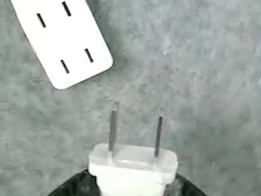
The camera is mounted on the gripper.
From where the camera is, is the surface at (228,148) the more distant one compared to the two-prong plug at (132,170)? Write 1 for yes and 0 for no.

1

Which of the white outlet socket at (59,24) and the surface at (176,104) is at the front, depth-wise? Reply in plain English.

the white outlet socket at (59,24)

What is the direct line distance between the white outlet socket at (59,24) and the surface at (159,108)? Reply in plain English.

approx 7.1 cm

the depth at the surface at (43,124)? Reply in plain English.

It's 20.5 cm away.

